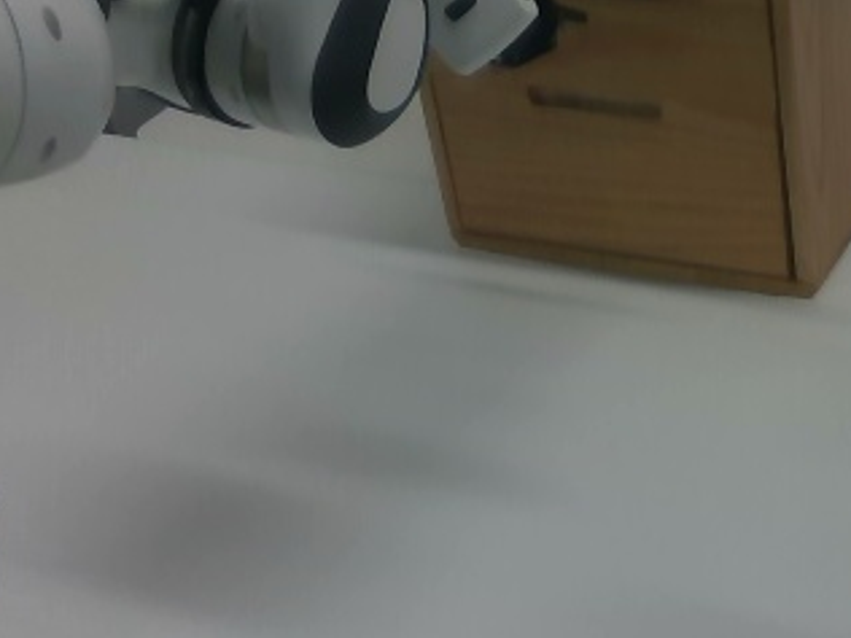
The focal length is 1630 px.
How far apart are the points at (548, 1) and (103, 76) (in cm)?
43.7
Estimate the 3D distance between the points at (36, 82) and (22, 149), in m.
0.032
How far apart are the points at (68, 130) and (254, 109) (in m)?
0.205
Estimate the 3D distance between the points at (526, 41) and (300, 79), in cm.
25.1
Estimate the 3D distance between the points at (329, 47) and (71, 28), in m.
0.194
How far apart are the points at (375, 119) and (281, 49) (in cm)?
6.8
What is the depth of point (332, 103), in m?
0.906
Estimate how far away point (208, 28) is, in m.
0.922
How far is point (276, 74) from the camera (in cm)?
90.3
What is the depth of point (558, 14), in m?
1.147
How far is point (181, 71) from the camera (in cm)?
93.9
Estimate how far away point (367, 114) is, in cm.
92.3
